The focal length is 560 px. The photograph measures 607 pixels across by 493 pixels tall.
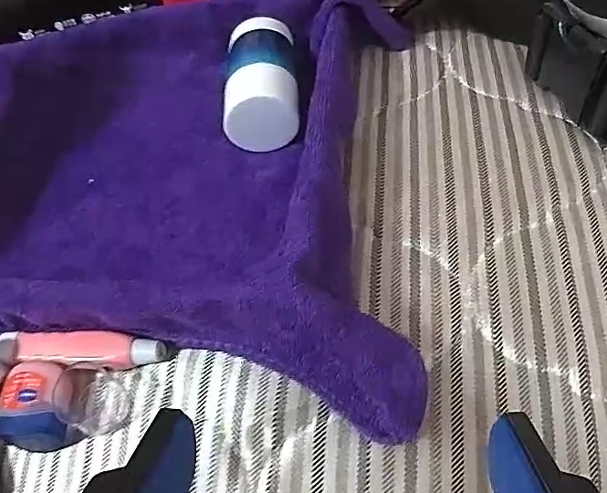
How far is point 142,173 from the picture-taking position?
0.285 m

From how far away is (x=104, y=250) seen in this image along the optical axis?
259 mm

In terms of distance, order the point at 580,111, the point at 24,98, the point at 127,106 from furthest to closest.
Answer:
the point at 24,98 > the point at 127,106 > the point at 580,111

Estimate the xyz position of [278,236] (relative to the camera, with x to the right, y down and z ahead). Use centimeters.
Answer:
(-1.1, -0.5, 24.1)

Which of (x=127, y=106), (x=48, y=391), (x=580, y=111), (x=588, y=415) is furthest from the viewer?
(x=127, y=106)

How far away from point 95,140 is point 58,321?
0.438 ft

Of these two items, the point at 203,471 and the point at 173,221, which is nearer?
the point at 203,471

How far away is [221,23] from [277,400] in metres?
0.228

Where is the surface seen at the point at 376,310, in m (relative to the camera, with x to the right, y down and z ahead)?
(0.028, 0.025, 0.216)

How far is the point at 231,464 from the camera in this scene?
0.191 m

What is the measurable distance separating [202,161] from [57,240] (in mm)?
86

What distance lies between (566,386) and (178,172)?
0.205m

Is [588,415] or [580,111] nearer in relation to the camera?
[588,415]

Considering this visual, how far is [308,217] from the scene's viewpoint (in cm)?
20.2

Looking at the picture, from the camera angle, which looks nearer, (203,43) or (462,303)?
(462,303)

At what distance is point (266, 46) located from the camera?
27.4 centimetres

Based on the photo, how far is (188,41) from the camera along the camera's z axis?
1.083ft

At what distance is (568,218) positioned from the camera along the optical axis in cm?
22.3

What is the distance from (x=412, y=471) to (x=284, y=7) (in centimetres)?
25.0

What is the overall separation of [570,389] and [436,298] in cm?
6.3

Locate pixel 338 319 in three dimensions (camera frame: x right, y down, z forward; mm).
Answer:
(11, 24, 180)

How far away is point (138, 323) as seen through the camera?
209mm

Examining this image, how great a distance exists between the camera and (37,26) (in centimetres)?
39.2
